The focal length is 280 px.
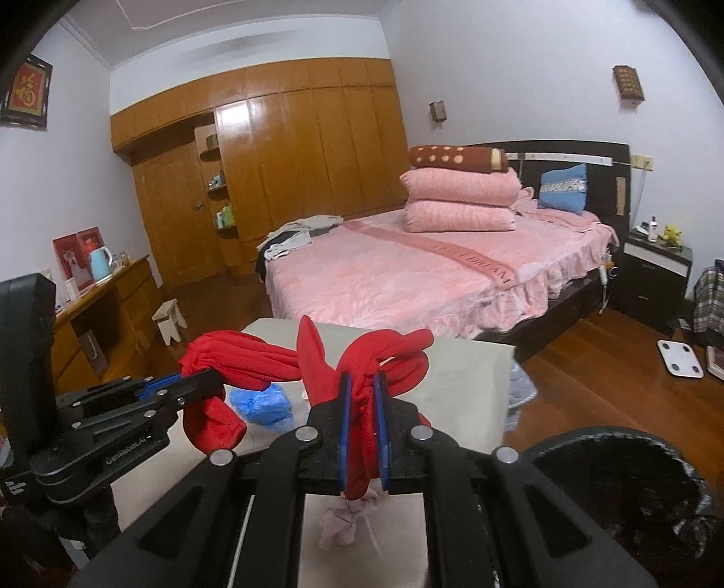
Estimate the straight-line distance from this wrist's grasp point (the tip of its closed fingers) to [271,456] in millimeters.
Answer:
66

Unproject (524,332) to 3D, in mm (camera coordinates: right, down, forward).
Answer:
(611, 87, 917)

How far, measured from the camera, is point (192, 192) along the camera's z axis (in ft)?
9.379

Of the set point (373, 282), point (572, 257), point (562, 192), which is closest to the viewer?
point (373, 282)

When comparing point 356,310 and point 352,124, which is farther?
point 352,124

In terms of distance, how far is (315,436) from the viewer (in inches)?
3.10

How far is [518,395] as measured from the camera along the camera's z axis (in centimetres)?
46.2

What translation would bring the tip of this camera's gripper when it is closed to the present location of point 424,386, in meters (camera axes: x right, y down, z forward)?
(0.090, 0.077, 0.259)

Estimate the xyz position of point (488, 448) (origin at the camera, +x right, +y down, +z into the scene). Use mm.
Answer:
(151, 166, 276)

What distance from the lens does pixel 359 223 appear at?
1.977 m

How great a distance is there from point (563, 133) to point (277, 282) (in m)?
2.205

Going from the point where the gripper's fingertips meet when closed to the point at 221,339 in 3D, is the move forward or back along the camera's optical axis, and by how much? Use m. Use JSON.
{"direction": "forward", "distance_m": 0.053}

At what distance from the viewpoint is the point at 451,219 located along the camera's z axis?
1291mm

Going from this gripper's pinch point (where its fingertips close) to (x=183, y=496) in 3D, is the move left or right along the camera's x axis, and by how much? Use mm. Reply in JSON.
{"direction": "left", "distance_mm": 48}

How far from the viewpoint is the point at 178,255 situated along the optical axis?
10.065 ft

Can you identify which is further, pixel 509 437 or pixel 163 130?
pixel 163 130

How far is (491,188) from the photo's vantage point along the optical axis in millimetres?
1150

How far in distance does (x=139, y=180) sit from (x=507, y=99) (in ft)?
13.900

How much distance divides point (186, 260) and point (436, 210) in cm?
327.3

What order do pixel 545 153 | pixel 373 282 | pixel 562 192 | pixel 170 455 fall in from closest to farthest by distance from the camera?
pixel 170 455
pixel 373 282
pixel 562 192
pixel 545 153

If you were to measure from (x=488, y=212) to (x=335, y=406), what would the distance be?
1.395 m

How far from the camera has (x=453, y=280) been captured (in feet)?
2.757

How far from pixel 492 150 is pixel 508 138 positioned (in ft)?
3.852

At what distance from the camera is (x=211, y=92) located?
6.722 feet

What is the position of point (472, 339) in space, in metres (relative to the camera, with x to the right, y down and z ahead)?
(0.358, 0.097, 0.850)

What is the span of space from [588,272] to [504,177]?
0.648 meters
